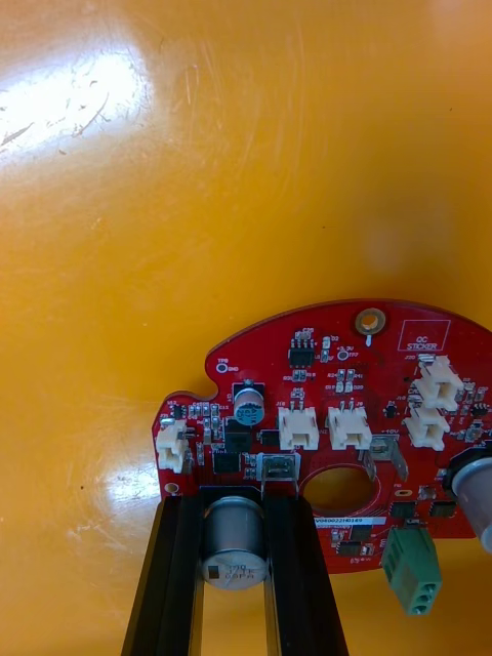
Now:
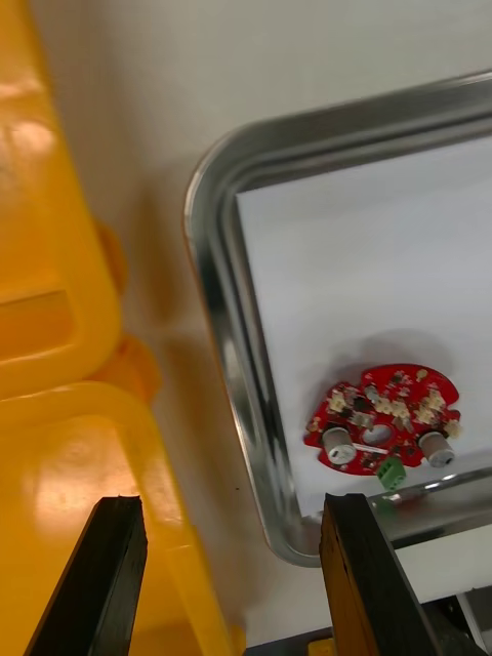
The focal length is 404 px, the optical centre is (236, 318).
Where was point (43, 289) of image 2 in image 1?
out of view
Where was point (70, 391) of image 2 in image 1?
out of view
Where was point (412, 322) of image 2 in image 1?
out of view
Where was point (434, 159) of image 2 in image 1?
out of view
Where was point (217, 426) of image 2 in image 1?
out of view
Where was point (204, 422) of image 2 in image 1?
out of view
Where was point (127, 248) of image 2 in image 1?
out of view
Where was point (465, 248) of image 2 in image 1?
out of view
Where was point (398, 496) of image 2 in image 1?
out of view
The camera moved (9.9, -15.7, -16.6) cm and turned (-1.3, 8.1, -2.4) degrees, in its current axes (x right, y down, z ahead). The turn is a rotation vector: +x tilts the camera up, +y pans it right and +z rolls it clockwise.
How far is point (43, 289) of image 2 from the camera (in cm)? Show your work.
Match in image 1: out of view, so can't triangulate
Depth by eye ~ 20.0 cm
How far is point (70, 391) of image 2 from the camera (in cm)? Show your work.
Match in image 1: out of view, so can't triangulate
Depth by eye ~ 14.8 cm
